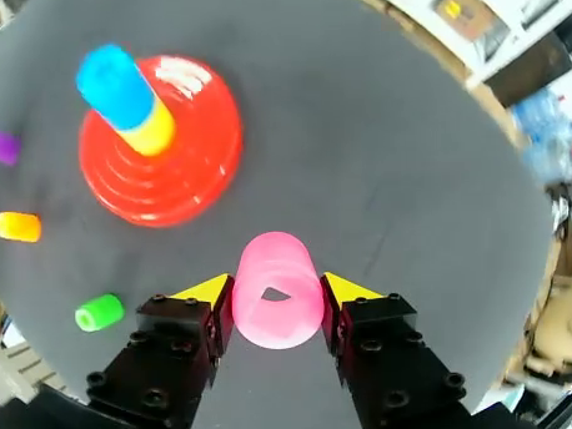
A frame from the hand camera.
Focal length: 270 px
(1) Tell me the distance from the camera to the spot at 347,352.
(A) 18 cm (B) 8 cm (C) 12 cm
Solution: B
(2) Please tell me the depth of the spot at 295,126 as seen from the camera.
(A) 25 cm (B) 66 cm (C) 41 cm (D) 106 cm
Solution: A
(3) Check whether the distance from the camera to the spot at 237,357 exceeds 40 cm.
(A) No (B) Yes
Solution: A
(4) Taking depth into account, what's the distance between the spot at 347,352 and the spot at 63,172?
(A) 32 cm (B) 65 cm (C) 16 cm (D) 8 cm
Solution: A
(5) How far back from the lens is the spot at 501,203?
(A) 94 cm (B) 51 cm (C) 28 cm
Solution: C
(6) How much distance separates the camera from the spot at 261,160?
(A) 36 cm (B) 25 cm
Solution: B
(7) Compute the depth difference, the spot at 453,62 minus the spot at 63,172.
(A) 954 cm (B) 198 cm (C) 435 cm (D) 90 cm
Solution: D
